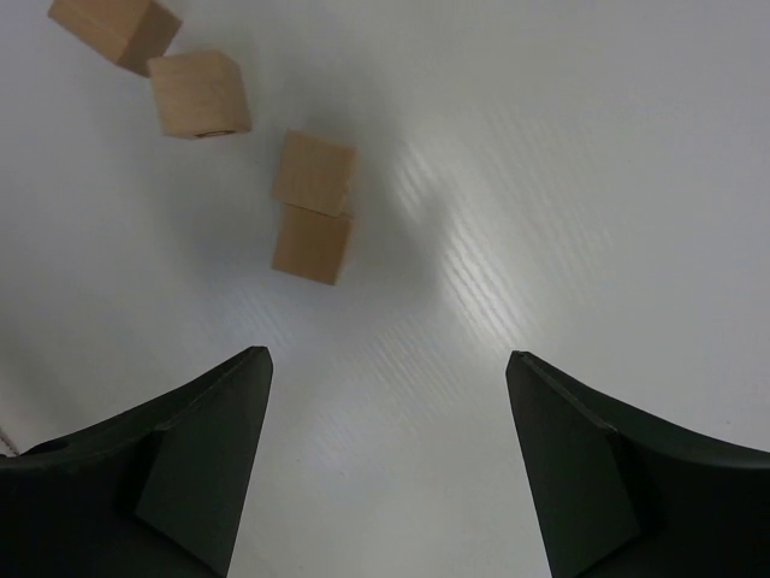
* **the plain tan cube at <199, 90> - width (millimetres):** 36
* **the plain tan cube at <199, 90> z distance from camera (millimetres):** 188
